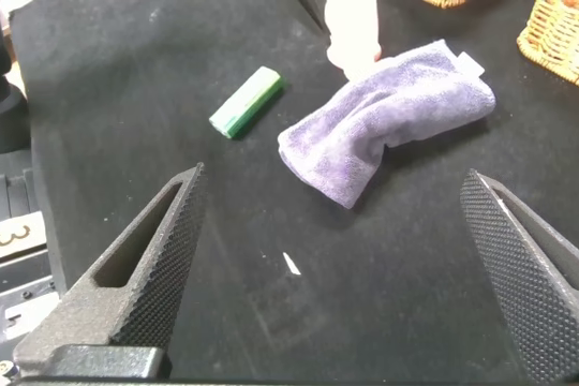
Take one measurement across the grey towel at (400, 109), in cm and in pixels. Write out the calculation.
True span: about 15.9 cm
Opposite edges: (301, 178), (460, 69)
Span in the image = sqrt((460 - 301)^2 + (178 - 69)^2) = 193 px
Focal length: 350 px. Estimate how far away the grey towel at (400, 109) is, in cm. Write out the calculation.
Depth = focal length * true span / span in the image = 350 * 15.9 / 193 = 28.8 cm
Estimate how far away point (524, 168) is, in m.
0.264
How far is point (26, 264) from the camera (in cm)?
39.4
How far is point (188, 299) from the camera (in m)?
0.288
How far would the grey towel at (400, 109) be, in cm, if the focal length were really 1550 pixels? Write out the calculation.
Depth = focal length * true span / span in the image = 1550 * 15.9 / 193 = 127.7 cm
